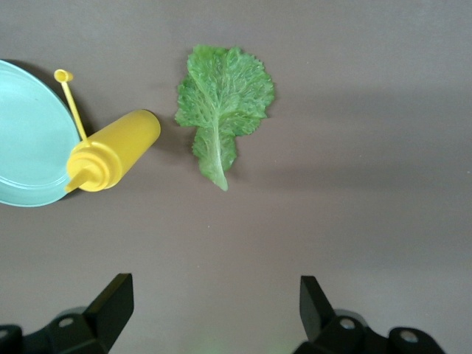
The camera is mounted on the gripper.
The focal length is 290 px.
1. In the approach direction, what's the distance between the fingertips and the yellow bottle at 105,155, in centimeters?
9.4 cm forward.
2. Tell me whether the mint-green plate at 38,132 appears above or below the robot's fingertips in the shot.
The mint-green plate at 38,132 appears above the robot's fingertips in the shot.
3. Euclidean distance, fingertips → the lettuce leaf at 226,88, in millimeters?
About 245 mm.
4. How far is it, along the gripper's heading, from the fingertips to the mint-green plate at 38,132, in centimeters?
Something like 23.0 cm.
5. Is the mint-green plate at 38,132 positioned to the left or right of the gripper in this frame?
It's left for the mint-green plate at 38,132.
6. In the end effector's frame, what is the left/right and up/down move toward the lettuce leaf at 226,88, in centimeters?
You'd move 0.1 cm left and 14.6 cm up.
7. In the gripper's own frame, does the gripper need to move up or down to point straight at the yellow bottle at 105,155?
Go up.
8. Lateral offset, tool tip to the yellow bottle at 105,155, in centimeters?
10.4 cm left, approximately.
